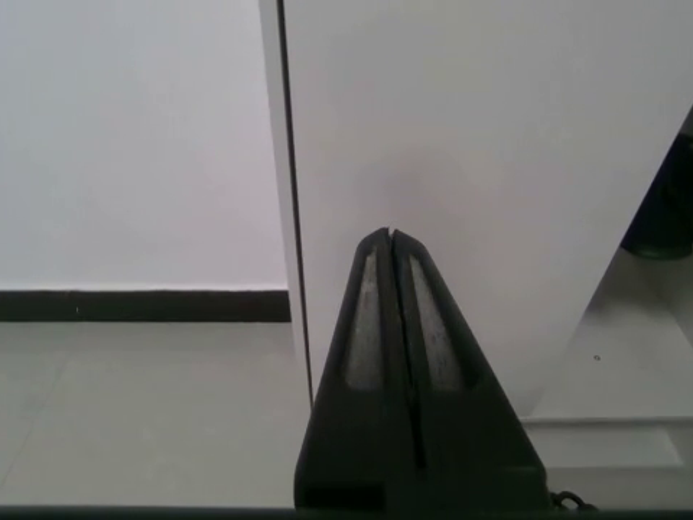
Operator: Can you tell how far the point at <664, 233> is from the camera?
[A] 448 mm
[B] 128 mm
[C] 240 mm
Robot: A
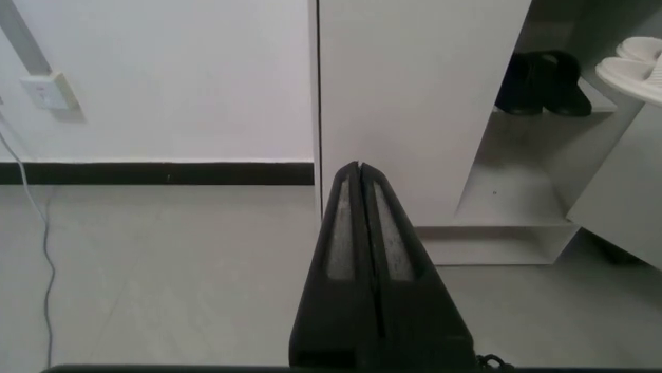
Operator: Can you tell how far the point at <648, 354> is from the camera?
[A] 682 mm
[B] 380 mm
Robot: A
